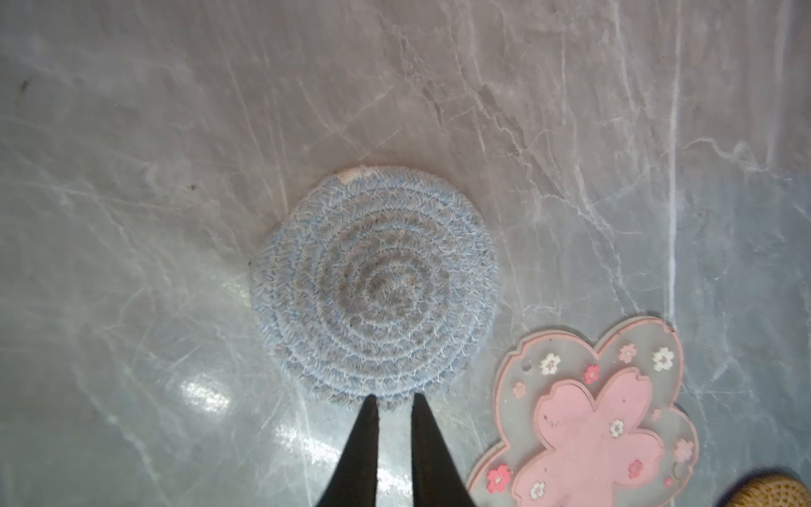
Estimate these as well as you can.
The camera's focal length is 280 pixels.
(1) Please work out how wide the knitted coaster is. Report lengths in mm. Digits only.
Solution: 107
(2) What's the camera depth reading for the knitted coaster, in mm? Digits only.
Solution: 128
